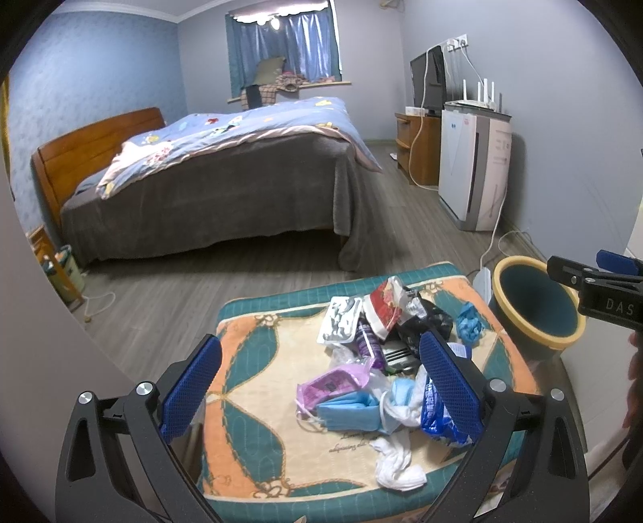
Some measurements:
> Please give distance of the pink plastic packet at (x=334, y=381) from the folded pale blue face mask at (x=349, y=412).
4.7 centimeters
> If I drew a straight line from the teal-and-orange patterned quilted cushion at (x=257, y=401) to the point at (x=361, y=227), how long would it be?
70.5 centimeters
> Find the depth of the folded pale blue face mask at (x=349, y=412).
25.8 centimeters
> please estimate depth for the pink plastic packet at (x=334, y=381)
29.3 centimeters
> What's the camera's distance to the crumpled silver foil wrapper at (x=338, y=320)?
40.5 centimeters
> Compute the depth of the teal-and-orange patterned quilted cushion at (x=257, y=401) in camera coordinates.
31.6 centimeters
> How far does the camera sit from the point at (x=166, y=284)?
94.2 centimeters
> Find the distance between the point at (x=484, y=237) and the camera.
100.2 centimeters
